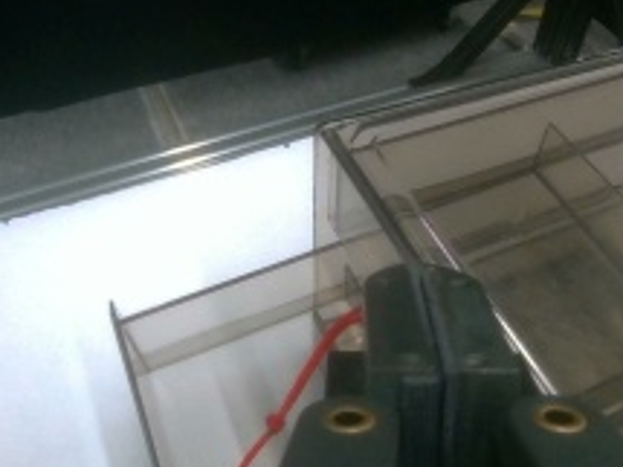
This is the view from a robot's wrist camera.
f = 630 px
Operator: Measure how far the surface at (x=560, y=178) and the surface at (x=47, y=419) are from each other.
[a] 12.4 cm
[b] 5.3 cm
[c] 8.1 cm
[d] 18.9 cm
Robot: d
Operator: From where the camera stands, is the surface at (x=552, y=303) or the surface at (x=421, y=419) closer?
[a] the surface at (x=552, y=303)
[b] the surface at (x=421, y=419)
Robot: b
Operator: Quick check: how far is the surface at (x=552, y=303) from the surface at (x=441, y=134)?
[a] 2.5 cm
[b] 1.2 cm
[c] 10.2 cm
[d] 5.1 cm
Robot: c
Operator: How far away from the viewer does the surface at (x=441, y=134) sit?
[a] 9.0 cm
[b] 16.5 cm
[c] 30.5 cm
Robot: b
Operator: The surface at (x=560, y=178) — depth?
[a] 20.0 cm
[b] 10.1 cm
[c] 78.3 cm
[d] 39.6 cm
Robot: a
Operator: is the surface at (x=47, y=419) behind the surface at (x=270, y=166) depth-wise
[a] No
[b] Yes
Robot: a
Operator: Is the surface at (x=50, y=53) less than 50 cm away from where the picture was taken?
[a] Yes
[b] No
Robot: b
